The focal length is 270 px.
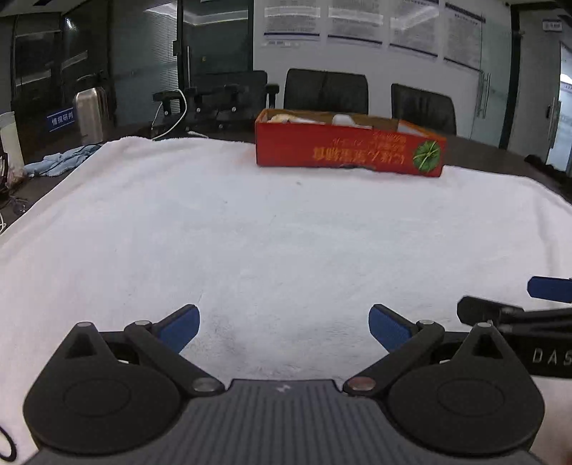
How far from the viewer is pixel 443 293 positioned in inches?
7.52

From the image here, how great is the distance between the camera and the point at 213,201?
12.20 inches

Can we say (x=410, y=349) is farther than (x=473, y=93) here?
No

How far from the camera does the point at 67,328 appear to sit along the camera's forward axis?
0.475ft

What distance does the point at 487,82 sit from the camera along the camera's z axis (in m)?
2.07

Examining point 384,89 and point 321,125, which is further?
point 384,89

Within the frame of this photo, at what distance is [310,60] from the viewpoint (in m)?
2.39

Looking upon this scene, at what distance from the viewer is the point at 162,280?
198mm

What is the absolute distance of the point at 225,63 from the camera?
8.205ft

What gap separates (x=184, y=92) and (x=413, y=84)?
2.81m

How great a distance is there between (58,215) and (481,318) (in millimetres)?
481

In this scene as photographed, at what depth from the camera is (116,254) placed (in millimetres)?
220

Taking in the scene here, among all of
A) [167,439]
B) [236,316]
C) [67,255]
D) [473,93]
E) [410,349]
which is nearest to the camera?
[167,439]

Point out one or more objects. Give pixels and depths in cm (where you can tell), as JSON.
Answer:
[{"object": "steel flask", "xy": [89, 114], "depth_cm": 64.6}, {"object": "white cable", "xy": [185, 106]}, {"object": "red cardboard box", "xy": [350, 152], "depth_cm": 38.9}, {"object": "white towel", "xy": [272, 229], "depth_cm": 26.2}, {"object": "blue cloth", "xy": [62, 163], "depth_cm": 48.7}]

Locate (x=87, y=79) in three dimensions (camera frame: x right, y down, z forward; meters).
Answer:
(-0.671, -0.548, 0.590)

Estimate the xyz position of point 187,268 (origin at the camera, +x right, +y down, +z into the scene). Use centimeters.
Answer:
(-8.1, 2.3, 21.1)

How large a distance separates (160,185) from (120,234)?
128 mm

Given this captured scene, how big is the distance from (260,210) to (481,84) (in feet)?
11.45
